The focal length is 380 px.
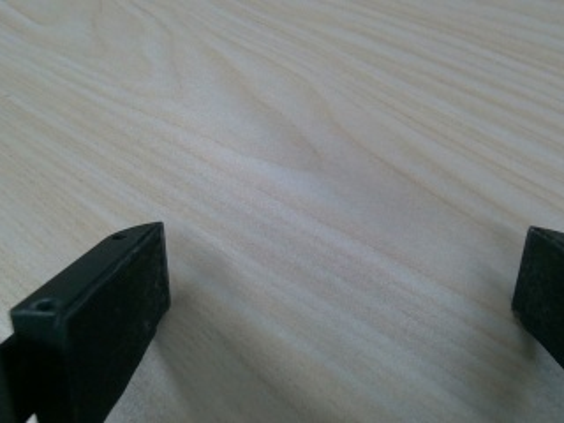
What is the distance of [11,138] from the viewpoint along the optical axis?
0.426ft

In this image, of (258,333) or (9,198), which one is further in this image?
(9,198)

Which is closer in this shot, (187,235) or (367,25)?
(187,235)

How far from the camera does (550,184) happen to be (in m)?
0.113

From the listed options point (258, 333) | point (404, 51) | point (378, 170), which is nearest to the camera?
point (258, 333)

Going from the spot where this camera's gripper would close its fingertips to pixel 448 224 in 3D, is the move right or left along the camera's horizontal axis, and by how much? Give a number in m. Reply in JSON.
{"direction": "right", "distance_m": 0.033}

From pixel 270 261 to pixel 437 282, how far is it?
0.045 metres

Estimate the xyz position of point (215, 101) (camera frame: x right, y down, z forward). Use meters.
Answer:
(-0.023, -0.038, 0.134)

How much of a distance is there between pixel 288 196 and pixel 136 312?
56mm

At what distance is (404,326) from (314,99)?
0.080 metres

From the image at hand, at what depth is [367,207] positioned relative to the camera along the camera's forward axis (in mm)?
112

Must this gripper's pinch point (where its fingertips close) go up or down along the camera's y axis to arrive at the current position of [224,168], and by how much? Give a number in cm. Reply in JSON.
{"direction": "up", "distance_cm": 2.0}

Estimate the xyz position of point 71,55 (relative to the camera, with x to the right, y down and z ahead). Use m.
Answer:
(-0.079, -0.059, 0.147)

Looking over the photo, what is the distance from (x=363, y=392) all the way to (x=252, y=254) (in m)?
0.045

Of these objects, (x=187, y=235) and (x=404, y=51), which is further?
(x=404, y=51)

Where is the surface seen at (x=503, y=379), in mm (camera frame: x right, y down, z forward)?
(53, 40, 89)

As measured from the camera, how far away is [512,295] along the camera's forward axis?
0.098 metres

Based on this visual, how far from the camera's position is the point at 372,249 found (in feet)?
0.347

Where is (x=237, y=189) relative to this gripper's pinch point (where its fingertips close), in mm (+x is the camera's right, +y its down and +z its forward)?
(-28, -13, 5)

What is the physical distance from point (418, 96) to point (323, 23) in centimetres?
5.0

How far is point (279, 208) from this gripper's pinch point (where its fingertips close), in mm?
17

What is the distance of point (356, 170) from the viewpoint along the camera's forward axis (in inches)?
4.66

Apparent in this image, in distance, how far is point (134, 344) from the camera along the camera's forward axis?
73 millimetres

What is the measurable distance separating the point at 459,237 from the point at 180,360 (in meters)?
0.081

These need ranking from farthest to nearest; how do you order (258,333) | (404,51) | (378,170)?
(404,51) > (378,170) > (258,333)

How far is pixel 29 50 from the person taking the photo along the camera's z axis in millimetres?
149

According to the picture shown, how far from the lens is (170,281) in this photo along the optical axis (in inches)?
4.13
